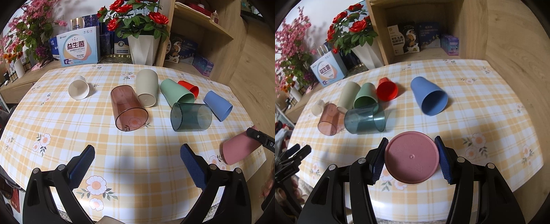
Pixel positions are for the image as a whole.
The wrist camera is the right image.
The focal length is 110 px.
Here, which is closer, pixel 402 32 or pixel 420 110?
pixel 420 110

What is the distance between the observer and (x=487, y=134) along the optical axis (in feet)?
0.667

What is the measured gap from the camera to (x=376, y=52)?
46.3 centimetres

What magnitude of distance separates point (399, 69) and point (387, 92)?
0.598 feet

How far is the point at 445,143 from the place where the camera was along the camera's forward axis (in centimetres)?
21.5

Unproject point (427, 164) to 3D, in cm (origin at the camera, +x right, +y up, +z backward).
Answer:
(1.5, -4.5, -8.8)

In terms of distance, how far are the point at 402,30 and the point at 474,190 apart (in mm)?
780

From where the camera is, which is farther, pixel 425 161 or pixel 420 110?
pixel 420 110

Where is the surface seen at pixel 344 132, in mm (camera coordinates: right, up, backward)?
(-205, -54, -281)

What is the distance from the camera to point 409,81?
37.7 centimetres

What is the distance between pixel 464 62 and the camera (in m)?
0.425

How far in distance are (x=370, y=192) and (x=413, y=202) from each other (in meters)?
0.093

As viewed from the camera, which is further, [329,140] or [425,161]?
[329,140]

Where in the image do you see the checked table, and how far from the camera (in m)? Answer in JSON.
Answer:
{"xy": [490, 110], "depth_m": 0.242}

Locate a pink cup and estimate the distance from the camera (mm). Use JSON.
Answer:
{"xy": [411, 158], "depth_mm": 92}

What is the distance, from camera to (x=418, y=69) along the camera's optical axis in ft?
1.402

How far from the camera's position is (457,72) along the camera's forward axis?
0.376m

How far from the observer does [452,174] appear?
0.204ft

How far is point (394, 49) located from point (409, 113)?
552mm
